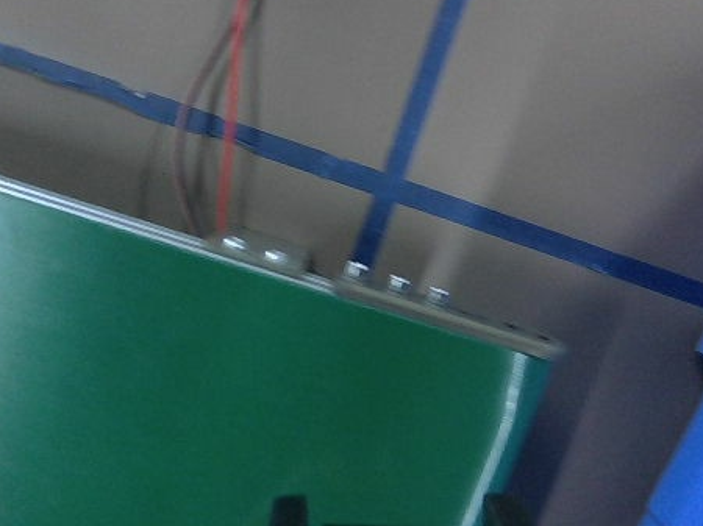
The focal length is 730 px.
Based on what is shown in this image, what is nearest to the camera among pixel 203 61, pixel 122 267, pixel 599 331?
pixel 122 267

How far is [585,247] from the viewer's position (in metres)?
0.306

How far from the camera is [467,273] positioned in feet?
1.003

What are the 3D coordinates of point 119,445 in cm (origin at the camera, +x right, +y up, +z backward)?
(-7.6, -6.0, -23.6)

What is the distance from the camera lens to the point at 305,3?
28.9cm

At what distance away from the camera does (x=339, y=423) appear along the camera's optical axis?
237mm

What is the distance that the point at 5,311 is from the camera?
0.751 ft

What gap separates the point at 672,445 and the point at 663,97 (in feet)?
0.491

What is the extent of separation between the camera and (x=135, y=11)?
28.7cm

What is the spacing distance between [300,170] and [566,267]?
118 mm

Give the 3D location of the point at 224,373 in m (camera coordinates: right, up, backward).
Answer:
(-0.041, -0.036, -0.234)

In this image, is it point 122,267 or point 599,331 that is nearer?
point 122,267

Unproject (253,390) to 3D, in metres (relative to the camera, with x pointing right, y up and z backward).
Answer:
(-0.032, -0.042, -0.235)

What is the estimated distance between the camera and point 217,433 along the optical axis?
0.236m

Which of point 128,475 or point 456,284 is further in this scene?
point 456,284

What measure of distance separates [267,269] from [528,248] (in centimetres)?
12.5

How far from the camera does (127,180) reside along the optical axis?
0.971 feet

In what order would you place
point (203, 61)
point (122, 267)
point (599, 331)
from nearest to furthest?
1. point (122, 267)
2. point (203, 61)
3. point (599, 331)

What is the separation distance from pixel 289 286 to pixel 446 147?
0.105 meters

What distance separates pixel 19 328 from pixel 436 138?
0.172 metres

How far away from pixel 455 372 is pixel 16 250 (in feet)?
0.474

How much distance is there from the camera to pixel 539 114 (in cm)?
29.8

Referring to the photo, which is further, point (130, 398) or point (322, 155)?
point (322, 155)
